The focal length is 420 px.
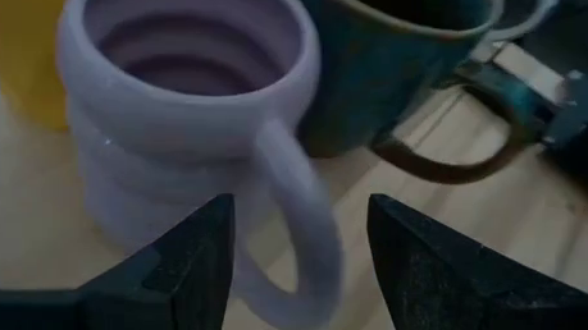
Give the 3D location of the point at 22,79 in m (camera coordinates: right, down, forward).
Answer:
(-0.119, -0.037, 0.173)

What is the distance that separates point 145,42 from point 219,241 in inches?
3.83

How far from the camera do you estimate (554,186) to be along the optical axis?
51.8 cm

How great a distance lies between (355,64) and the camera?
0.535 ft

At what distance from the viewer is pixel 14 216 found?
17.9 centimetres

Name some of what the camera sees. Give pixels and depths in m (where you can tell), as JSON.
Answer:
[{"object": "handle", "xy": [294, 218], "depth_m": 0.115}, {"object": "dark mug", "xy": [396, 14]}]

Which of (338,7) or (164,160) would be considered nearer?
(164,160)

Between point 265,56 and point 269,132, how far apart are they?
48mm

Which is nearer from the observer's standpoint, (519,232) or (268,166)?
(268,166)

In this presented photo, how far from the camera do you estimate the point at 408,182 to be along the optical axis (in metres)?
0.456

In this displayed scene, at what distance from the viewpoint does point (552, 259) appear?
0.452 meters

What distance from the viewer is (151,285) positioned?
0.200 ft

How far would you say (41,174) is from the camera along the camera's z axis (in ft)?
0.631

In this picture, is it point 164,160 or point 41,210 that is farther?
point 41,210

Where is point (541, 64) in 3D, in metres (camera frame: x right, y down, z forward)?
(0.388, -0.159, 0.664)

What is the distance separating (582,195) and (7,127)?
59.2 cm

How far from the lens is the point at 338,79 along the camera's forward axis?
171 mm

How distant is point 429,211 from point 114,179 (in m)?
0.365
